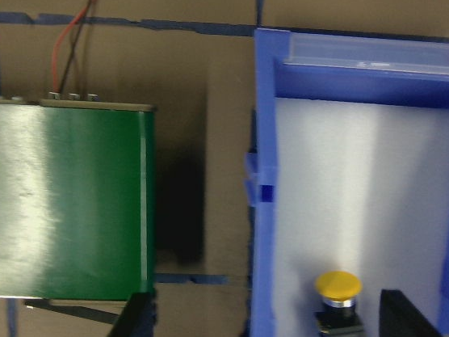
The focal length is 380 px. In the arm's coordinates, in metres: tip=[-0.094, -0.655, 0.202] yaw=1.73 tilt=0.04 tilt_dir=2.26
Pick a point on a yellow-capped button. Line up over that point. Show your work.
Yellow-capped button: at (338, 310)
Spot straight below the gripper: (251, 251)
Gap right in the picture ≈ 0.079 m
Gap up in the picture ≈ -0.082 m
Picture right, in the arm's axes = (cos(yaw), sin(yaw)) = (cos(1.73), sin(1.73)) = (-0.159, 0.987)
Picture up, in the arm's axes = (-sin(yaw), cos(yaw)) = (-0.987, -0.159)
Move = gap right * picture right + gap up * picture up = 0.079 * (-0.159, 0.987) + (-0.082) * (-0.987, -0.159) = (0.068, 0.091) m
New position = tip + move = (-0.094, -0.655) + (0.068, 0.091) = (-0.026, -0.564) m
Distance to move = sqrt(0.068^2 + 0.091^2) = 0.114 m
Lined up to begin with (within 0.02 m)? 0.114 >= 0.02, so no
